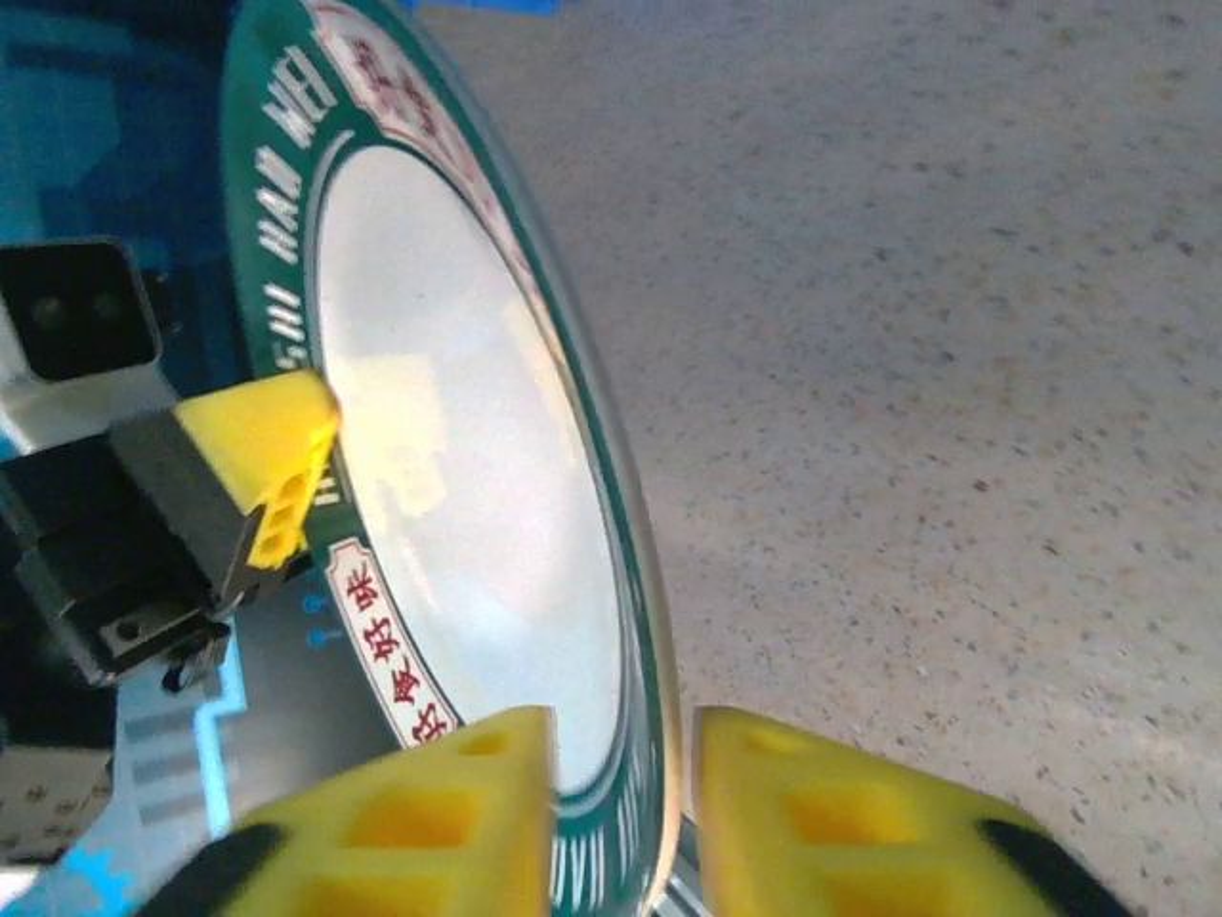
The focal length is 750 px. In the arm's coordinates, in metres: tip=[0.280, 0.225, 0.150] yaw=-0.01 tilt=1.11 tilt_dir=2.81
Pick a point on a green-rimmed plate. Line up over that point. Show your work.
Green-rimmed plate: at (363, 276)
Where the gripper would land: (1210, 570)
Error right in the picture ≈ -0.102 m
Error up in the picture ≈ 0.064 m
Picture right, in the arm's axes = (cos(yaw), sin(yaw)) = (cos(-0.01), sin(-0.01)) = (1.000, -0.010)
Picture up, in the arm's axes = (-sin(yaw), cos(yaw)) = (0.010, 1.000)
Move = error right × picture right + error up × picture up = -0.102 × (1.000, -0.010) + 0.064 × (0.010, 1.000) = (-0.101, 0.065) m
New position = tip + move = (0.280, 0.225) + (-0.101, 0.065) = (0.179, 0.290) m
Distance to move = √((-0.101)² + 0.065²) = 0.120 m
Lined up before the move (within 0.02 m)? 0.120 ≥ 0.02, so no
